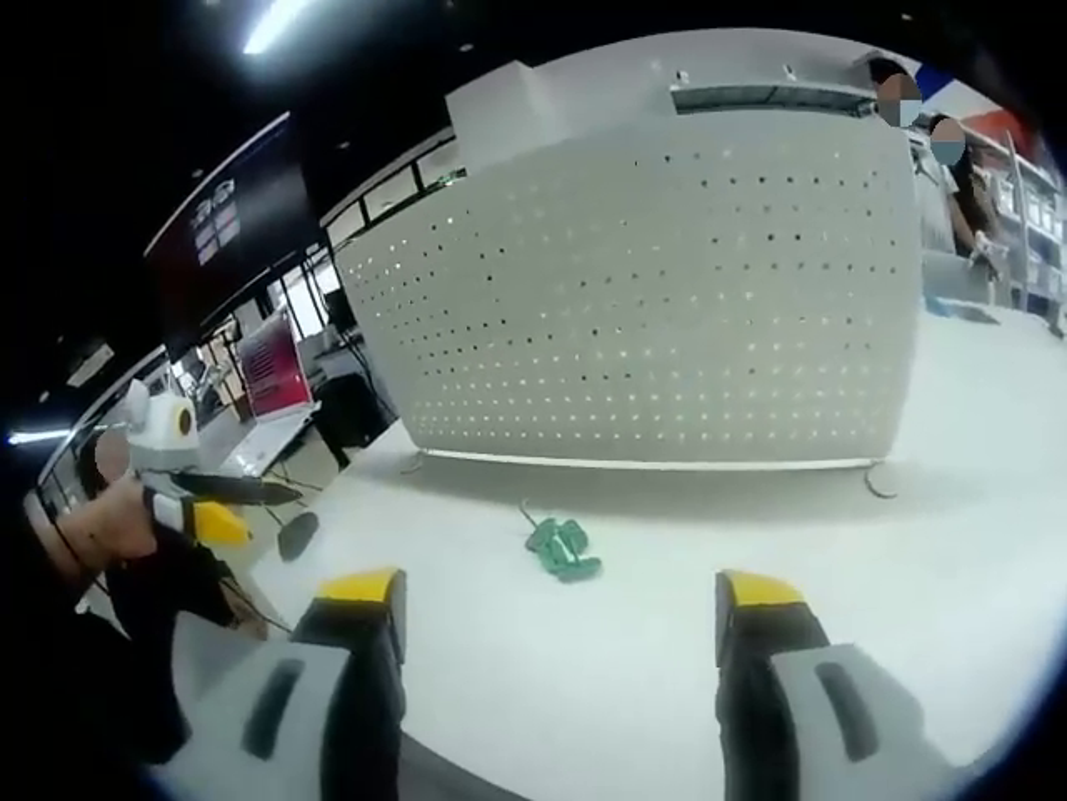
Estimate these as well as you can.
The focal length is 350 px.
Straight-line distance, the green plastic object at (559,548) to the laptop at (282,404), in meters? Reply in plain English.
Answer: 0.785 meters
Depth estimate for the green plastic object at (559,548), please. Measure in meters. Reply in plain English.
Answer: The depth is 0.347 meters.
